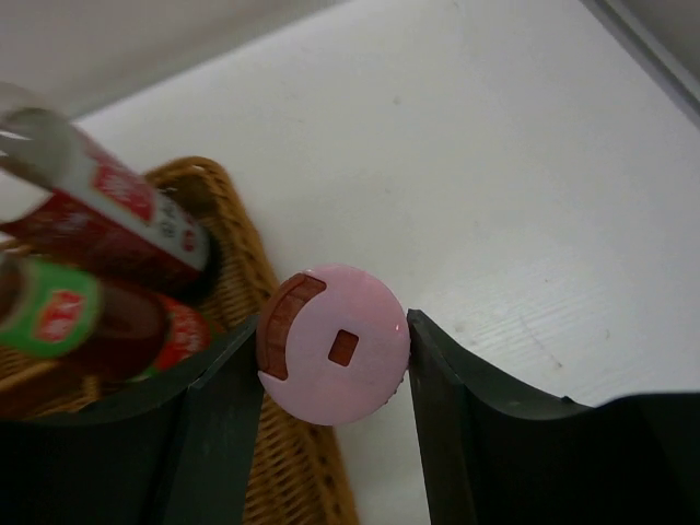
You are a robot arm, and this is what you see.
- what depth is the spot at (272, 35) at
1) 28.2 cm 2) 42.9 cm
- 2)
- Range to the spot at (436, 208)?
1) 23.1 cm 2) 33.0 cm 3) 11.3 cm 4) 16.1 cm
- 2)
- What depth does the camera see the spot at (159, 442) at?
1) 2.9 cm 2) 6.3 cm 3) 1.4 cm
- 2)
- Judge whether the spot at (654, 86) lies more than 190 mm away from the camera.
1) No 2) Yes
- 2)
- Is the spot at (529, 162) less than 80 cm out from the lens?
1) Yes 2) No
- 1)
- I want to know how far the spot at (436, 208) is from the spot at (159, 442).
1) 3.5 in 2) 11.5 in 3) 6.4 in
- 2)
